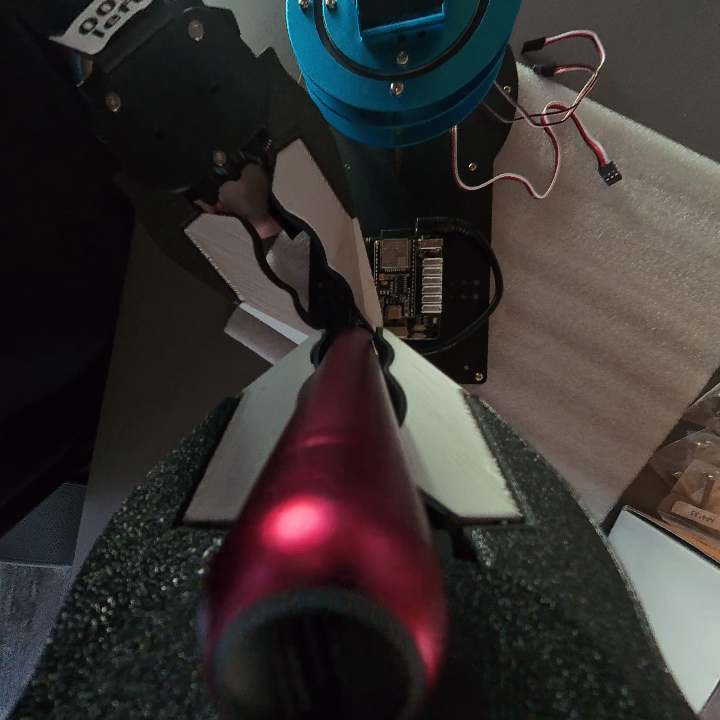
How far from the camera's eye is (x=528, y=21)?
0.781 ft

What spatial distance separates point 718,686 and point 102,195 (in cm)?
46.6

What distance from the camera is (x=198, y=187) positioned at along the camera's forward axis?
0.482 ft

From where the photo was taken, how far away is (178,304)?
0.27 meters

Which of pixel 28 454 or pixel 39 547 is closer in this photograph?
pixel 28 454

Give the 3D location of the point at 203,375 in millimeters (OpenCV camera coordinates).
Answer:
(-130, 14, 264)

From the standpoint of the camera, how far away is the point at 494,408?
9.20 inches

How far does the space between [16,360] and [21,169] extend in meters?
0.12

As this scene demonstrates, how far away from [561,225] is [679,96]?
0.372 feet

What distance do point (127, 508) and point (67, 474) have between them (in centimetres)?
35.3

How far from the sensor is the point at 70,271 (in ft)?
0.78

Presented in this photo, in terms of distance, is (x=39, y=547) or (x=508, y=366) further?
(x=39, y=547)

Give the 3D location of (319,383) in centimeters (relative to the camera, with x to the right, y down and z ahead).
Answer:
(-1.0, 0.6, 8.3)

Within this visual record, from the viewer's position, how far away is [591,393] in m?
0.23

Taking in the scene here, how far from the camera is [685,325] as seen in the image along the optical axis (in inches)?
8.65

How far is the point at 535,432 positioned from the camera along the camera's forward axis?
0.755ft

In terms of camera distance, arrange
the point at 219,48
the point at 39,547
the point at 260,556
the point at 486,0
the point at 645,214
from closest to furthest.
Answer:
the point at 260,556 < the point at 219,48 < the point at 486,0 < the point at 645,214 < the point at 39,547

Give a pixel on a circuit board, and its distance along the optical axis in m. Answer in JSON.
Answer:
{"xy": [403, 282], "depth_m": 0.204}

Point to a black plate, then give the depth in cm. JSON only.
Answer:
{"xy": [469, 298], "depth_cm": 22.7}
